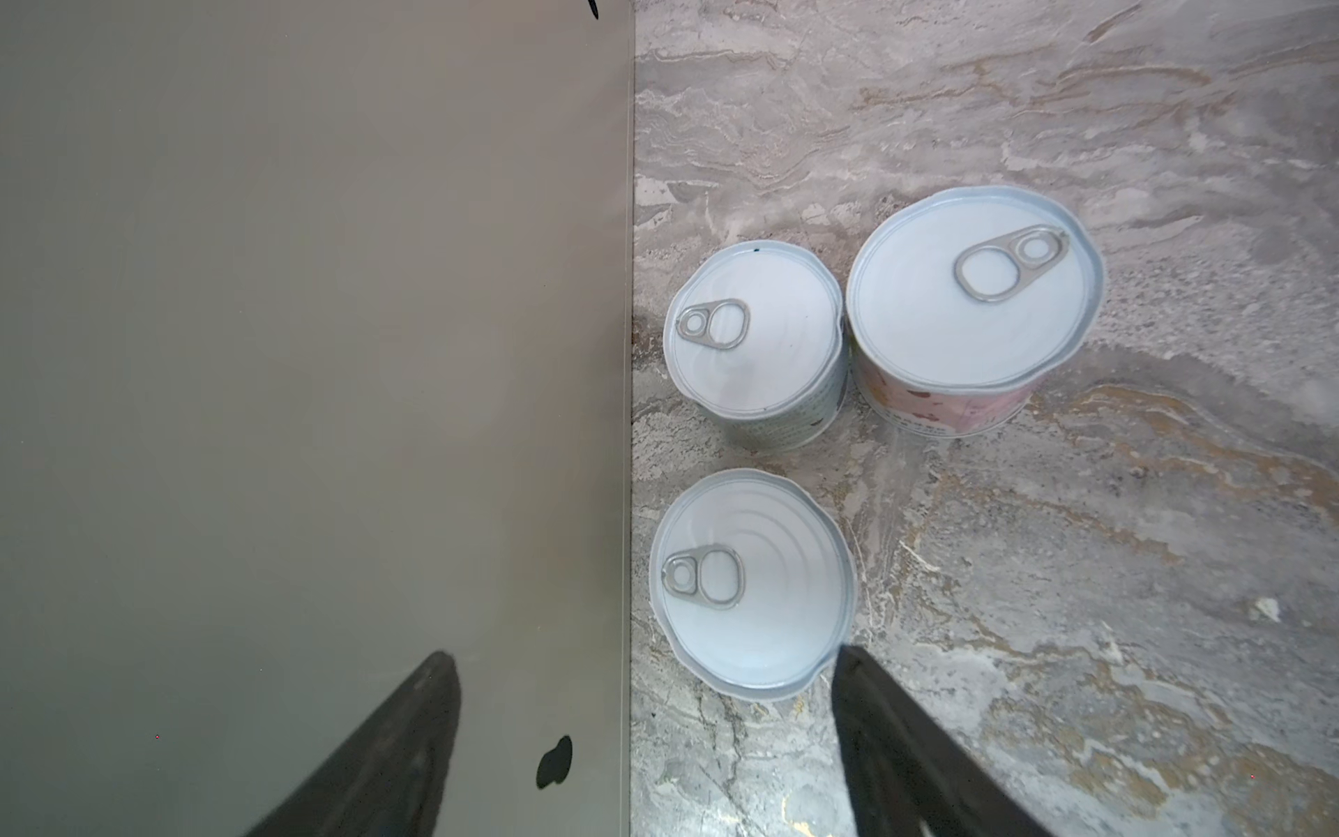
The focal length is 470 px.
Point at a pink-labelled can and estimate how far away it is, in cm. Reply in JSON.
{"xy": [978, 274], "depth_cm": 16.4}
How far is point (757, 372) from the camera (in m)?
0.19
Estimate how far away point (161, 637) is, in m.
0.09
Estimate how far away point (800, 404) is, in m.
0.18
